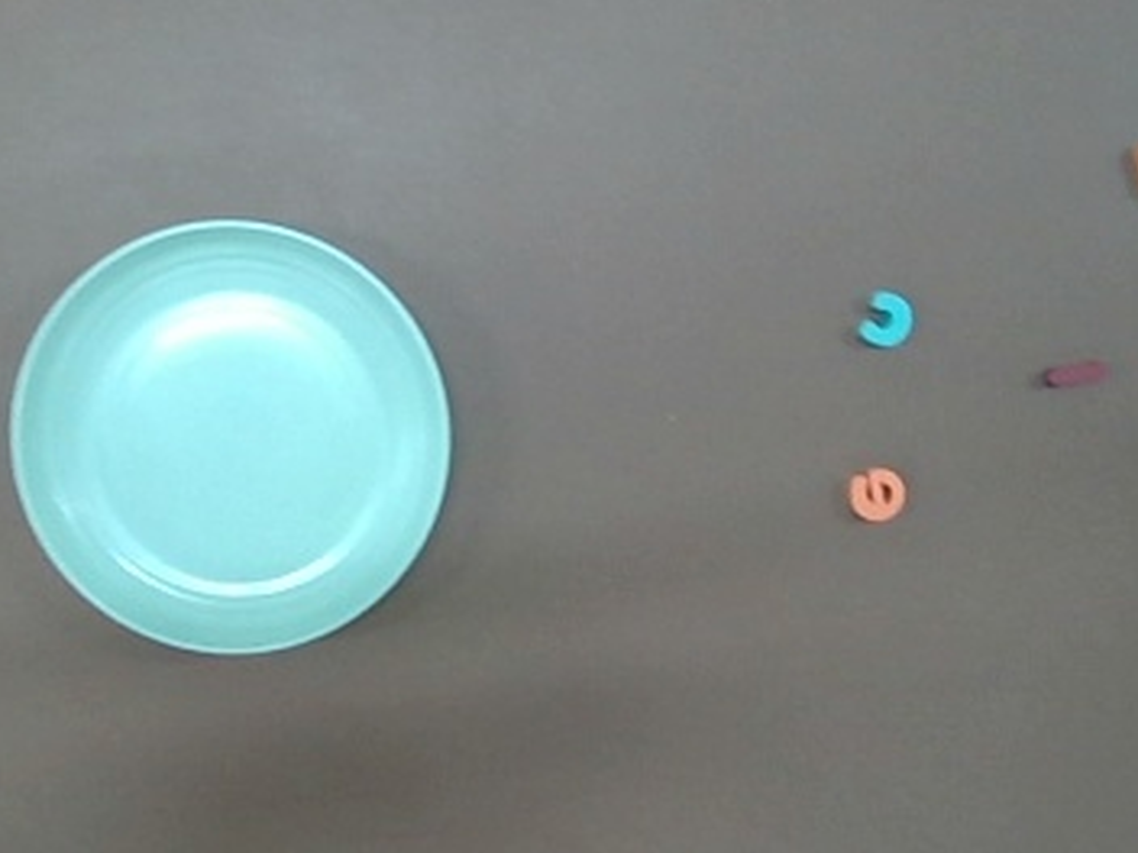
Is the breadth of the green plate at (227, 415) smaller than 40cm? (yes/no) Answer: yes
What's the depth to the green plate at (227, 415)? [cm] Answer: 58.7cm
